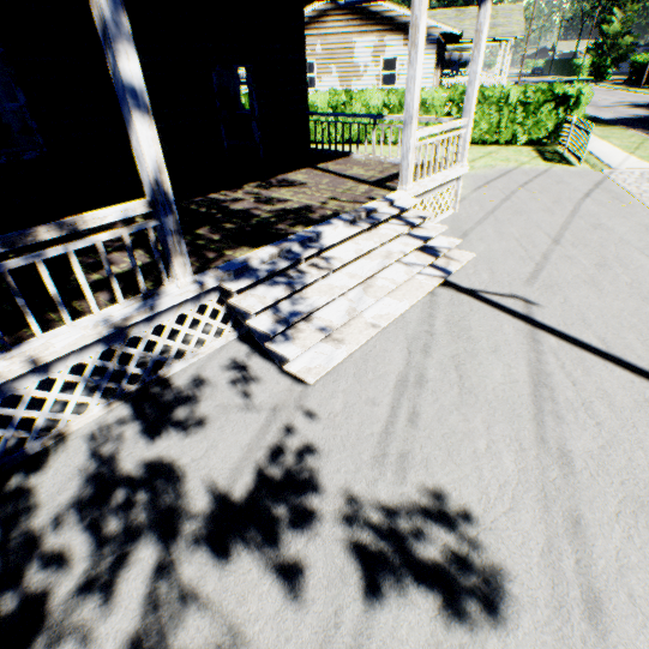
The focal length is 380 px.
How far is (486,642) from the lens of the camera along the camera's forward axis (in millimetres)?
2450

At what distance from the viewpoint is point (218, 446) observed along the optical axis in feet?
12.7

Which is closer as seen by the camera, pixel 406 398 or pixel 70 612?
pixel 70 612

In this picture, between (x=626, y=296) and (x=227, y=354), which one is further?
(x=626, y=296)

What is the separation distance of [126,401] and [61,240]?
134 inches

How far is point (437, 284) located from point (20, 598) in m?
5.96

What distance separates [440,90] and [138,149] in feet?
55.0

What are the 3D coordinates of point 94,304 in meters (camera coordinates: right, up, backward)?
(-2.31, 0.20, -3.86)

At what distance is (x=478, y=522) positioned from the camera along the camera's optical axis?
3.11 m

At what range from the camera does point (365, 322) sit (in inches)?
211

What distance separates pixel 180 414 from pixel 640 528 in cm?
435

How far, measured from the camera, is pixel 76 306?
436cm

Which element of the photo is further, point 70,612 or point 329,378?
point 329,378

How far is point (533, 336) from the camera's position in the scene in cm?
524

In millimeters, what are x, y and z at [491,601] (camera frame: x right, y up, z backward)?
(1170, -1945, -2642)

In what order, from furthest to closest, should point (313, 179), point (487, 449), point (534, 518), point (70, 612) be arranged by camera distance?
1. point (313, 179)
2. point (487, 449)
3. point (534, 518)
4. point (70, 612)

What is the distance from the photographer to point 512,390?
4.38 meters

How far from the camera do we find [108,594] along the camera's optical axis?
2.77 metres

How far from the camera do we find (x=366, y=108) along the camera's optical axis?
57.6ft

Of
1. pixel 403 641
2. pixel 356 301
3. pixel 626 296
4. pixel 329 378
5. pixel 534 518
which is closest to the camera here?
pixel 403 641

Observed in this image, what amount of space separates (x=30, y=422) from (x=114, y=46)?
3.85 meters

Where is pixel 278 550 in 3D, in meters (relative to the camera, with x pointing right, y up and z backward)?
(-0.36, -1.78, -2.99)

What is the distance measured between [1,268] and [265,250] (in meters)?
2.88
